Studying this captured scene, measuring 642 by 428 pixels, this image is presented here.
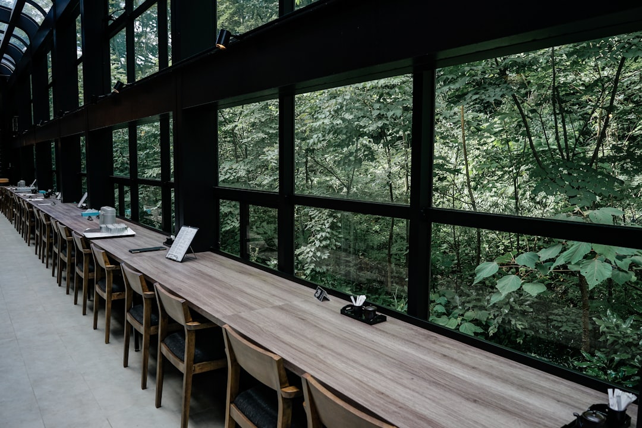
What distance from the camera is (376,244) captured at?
8.98ft

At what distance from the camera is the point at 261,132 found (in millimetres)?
3809

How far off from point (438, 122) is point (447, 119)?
0.04m

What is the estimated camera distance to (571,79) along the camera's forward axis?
184 centimetres

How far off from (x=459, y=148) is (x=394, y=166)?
0.46 meters

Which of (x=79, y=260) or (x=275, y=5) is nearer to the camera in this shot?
(x=275, y=5)

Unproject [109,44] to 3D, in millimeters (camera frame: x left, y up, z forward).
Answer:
(3620, 2889, 7398)

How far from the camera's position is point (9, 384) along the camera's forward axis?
2.89 metres

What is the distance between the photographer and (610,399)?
1339 mm

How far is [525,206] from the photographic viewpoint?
6.53 feet

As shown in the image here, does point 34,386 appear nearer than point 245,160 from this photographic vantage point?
Yes

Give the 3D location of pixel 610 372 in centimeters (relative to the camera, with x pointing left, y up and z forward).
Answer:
(-116, -64, 174)

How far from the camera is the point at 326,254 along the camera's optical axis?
3170mm

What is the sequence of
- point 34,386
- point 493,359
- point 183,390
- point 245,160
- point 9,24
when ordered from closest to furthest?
point 493,359, point 183,390, point 34,386, point 245,160, point 9,24

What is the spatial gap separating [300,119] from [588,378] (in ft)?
8.03

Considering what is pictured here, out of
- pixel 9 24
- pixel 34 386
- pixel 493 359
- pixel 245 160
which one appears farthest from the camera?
pixel 9 24

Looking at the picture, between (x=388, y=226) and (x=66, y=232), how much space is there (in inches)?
154

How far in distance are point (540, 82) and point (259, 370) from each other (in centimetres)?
176

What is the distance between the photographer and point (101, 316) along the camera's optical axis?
14.0 feet

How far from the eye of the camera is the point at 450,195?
2289mm

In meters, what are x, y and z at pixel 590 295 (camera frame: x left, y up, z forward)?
(-1.11, -0.34, 1.79)

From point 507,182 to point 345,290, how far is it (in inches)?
52.6

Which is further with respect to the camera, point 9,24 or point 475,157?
point 9,24
